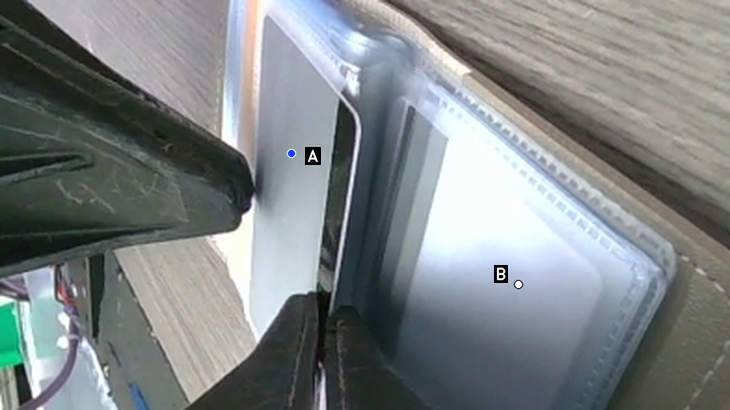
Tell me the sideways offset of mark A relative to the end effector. Left by 0.7 cm
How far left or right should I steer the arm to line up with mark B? Right by 3.0 cm
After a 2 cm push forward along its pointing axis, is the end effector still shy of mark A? Yes
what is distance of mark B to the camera Roughly 10.8 cm
